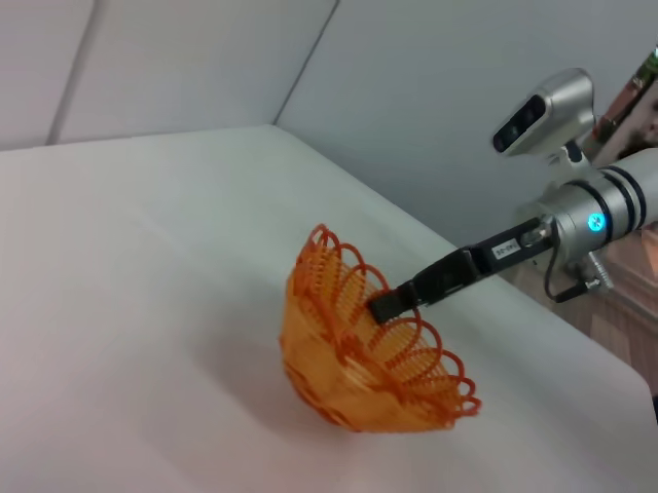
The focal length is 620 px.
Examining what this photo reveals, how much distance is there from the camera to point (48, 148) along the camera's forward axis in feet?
1.721

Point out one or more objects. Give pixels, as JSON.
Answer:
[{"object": "basket", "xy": [355, 354]}]

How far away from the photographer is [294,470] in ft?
1.187

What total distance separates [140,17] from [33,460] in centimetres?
38.9

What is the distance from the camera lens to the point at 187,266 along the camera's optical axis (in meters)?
0.481

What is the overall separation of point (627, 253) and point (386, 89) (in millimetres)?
4172

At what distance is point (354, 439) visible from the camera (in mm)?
411

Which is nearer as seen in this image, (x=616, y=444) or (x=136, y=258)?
(x=136, y=258)

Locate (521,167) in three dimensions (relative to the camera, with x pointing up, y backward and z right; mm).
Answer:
(109, -842, 267)

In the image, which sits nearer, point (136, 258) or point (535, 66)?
point (136, 258)

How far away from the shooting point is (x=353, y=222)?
0.728m

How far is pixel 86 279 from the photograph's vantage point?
16.16 inches

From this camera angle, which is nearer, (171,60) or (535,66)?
(171,60)

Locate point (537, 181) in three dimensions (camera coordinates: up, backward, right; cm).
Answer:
(9.2, -84.6, 28.9)

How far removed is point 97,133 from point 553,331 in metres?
0.555

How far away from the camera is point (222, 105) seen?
74.2 centimetres

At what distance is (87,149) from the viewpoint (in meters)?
0.556

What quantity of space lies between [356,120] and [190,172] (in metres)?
0.326
